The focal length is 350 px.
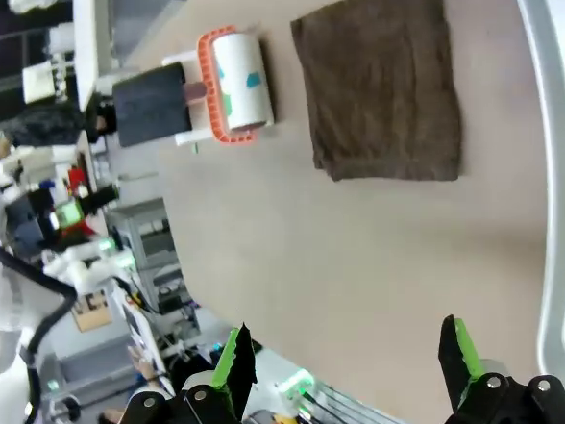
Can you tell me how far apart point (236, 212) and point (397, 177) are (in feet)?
0.953

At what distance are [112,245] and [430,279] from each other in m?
2.352

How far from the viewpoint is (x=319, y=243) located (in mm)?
386

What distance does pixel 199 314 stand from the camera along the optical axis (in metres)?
2.155

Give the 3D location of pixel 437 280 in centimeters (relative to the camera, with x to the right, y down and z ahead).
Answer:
(13.1, 5.6, 27.3)

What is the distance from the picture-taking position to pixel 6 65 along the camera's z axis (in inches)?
158.93

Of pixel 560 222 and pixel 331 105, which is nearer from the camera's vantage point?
pixel 560 222

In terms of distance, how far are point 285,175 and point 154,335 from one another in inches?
76.97

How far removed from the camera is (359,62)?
10.70 inches

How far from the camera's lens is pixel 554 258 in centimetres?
16.8

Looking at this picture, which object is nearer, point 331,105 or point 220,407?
point 220,407

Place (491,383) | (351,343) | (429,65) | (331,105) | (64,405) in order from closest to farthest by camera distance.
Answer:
(491,383)
(429,65)
(331,105)
(351,343)
(64,405)

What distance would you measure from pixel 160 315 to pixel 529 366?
2.120 meters

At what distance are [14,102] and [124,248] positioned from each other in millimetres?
4514

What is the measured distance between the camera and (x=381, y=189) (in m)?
0.301

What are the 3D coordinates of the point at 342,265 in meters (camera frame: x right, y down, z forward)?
(0.064, 0.057, 0.364)

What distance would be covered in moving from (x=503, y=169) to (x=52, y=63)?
5.156 m

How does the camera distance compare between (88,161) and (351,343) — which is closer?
(351,343)

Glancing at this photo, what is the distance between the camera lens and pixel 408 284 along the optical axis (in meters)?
0.299

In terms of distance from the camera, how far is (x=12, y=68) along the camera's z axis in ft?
13.521

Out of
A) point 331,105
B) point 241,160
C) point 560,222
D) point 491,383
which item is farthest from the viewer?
point 241,160

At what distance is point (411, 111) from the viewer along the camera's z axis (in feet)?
0.801

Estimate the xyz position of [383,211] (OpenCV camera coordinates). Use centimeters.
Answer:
(9.0, -0.1, 30.4)
